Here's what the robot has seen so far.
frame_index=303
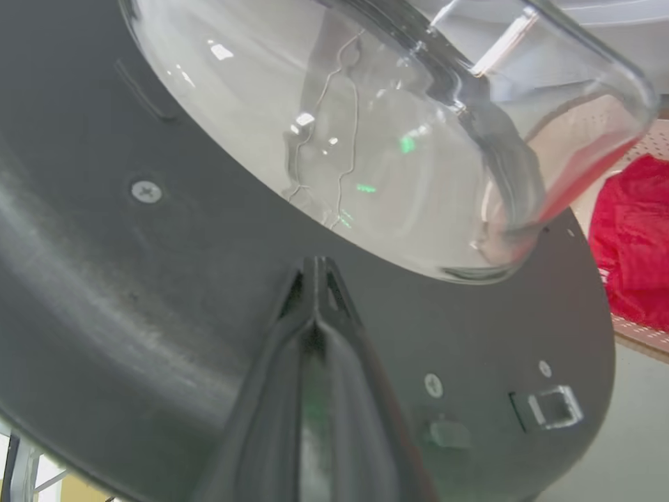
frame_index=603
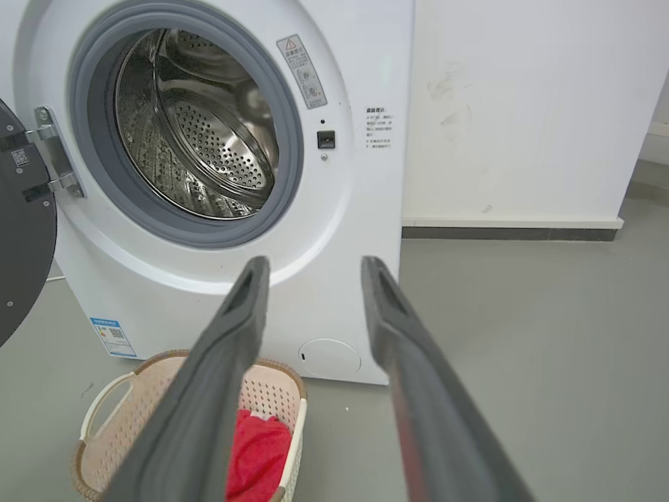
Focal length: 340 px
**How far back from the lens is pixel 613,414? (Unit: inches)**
25.1 inches

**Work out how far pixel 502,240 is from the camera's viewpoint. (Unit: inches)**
45.0 inches

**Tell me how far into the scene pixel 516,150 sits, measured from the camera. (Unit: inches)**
38.8 inches

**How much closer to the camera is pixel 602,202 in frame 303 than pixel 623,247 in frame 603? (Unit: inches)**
24.0 inches

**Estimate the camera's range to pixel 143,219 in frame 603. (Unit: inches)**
21.6 inches

